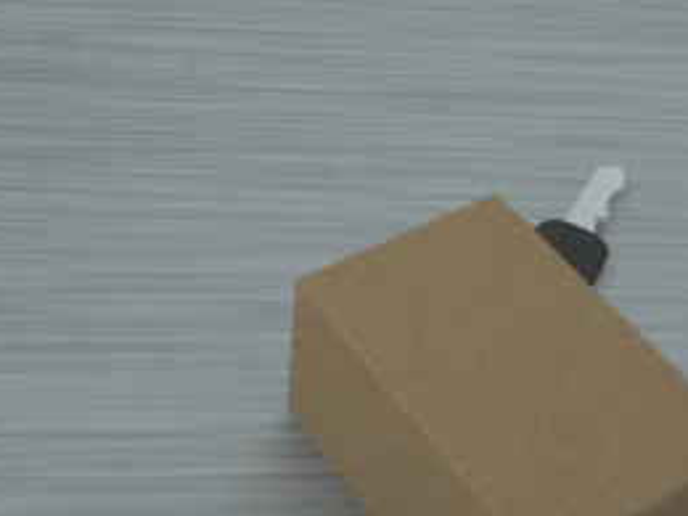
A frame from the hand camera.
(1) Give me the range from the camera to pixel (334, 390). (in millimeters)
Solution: I'd say 256 mm.
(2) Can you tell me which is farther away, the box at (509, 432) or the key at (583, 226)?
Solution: The key, it's more distant.
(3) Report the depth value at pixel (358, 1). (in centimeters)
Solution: About 37.9 cm from the camera.
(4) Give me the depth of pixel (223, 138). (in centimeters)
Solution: The depth is 33.5 cm.
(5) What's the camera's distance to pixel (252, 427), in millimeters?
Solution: Somewhere near 277 mm.
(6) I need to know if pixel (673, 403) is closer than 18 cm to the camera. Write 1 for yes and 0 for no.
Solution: 0
